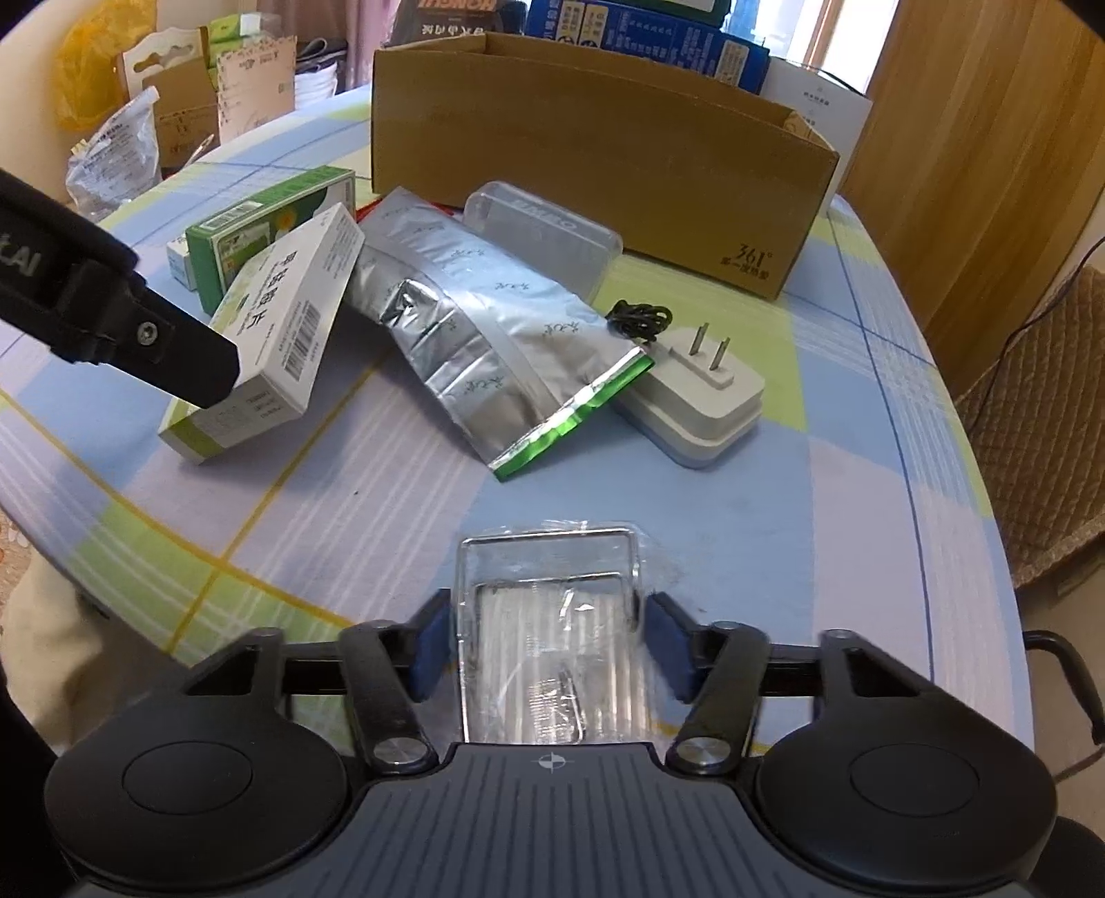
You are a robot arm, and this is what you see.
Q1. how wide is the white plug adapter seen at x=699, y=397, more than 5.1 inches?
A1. No

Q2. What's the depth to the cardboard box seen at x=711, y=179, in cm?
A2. 28.7 centimetres

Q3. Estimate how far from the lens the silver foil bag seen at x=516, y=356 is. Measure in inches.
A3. 8.3 inches

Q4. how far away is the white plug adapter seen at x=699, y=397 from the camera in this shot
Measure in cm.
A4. 22.3 centimetres

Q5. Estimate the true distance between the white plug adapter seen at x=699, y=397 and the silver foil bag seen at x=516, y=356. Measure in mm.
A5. 83 millimetres

